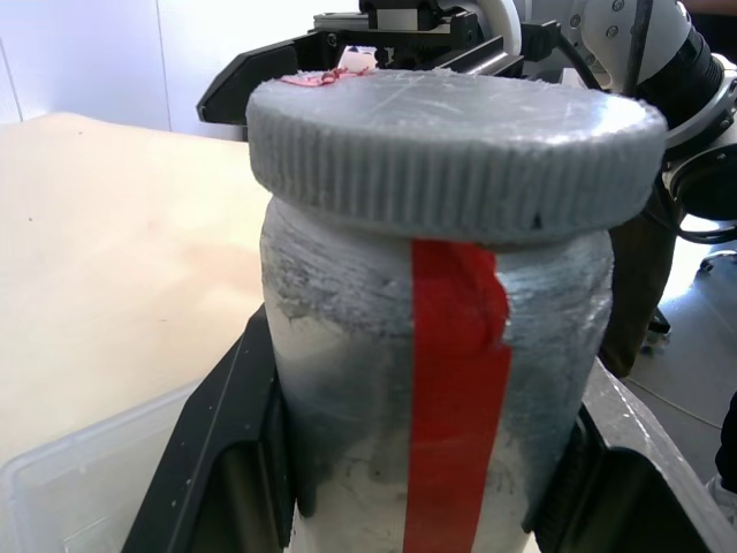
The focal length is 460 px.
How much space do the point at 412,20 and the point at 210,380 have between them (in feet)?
0.489

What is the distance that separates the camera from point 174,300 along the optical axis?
0.332 metres

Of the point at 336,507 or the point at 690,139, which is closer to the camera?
the point at 336,507

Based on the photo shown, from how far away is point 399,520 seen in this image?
63 millimetres

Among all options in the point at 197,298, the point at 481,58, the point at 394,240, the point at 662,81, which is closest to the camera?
the point at 394,240

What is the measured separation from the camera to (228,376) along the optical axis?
0.217 ft

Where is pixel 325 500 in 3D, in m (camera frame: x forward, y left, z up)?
(0.067, 0.007, -0.033)

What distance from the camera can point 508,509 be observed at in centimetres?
6.4

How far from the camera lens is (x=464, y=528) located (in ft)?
0.210

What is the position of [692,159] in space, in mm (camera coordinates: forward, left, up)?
(280, -202, 74)

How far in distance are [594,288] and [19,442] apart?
0.261m

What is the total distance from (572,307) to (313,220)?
0.034 metres

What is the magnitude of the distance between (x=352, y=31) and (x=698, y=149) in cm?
22.9

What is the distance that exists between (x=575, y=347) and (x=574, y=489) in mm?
21

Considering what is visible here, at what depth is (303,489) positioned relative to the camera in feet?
0.228

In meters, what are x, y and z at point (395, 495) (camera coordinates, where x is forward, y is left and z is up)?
(0.061, -0.004, -0.030)

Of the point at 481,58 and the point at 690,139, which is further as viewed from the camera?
the point at 690,139

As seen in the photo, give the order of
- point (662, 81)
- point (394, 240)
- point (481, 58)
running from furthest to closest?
point (662, 81)
point (481, 58)
point (394, 240)

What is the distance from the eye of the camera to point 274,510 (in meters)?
0.064

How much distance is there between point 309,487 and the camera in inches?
2.68

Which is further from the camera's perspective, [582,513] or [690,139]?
[690,139]

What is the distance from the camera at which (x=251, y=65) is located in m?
0.170
